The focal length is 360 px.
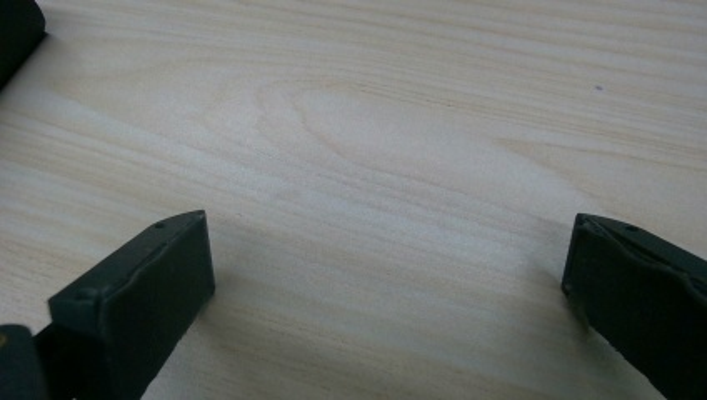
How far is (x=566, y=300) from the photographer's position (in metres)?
0.094

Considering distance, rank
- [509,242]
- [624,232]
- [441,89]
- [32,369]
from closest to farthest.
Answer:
1. [32,369]
2. [624,232]
3. [509,242]
4. [441,89]

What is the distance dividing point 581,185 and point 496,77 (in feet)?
0.154

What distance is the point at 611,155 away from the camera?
11.3 centimetres

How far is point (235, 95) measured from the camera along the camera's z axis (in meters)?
0.125

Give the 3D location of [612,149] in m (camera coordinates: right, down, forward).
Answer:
(0.082, -0.016, 0.114)

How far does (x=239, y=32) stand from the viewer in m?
0.139

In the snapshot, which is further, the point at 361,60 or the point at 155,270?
the point at 361,60

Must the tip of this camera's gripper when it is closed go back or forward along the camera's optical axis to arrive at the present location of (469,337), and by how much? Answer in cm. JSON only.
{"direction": "back", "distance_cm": 2.2}

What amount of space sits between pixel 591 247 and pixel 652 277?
14mm

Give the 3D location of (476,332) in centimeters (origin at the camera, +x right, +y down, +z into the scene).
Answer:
(3.1, 3.4, 9.1)

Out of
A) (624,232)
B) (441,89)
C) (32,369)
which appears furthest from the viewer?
(441,89)

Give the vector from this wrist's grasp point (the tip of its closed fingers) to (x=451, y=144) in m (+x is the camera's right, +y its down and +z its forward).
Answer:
(0.022, -0.024, 0.003)

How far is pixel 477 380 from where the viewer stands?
86 millimetres

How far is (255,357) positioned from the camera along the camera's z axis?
0.089m

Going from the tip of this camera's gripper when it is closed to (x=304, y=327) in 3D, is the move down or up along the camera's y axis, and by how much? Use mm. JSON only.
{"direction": "down", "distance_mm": 26}

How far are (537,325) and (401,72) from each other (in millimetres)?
91

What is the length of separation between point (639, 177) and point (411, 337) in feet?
0.282

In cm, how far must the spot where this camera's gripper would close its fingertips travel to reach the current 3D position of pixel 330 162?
2.4

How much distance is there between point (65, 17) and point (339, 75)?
0.376ft

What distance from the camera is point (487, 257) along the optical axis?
10.0cm

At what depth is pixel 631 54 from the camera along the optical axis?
0.433 ft

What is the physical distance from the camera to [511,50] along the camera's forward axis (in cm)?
13.3

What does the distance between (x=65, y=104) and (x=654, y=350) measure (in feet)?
0.573

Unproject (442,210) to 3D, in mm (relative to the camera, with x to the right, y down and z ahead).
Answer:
(26, 3, 106)

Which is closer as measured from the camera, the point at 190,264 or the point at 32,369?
the point at 32,369
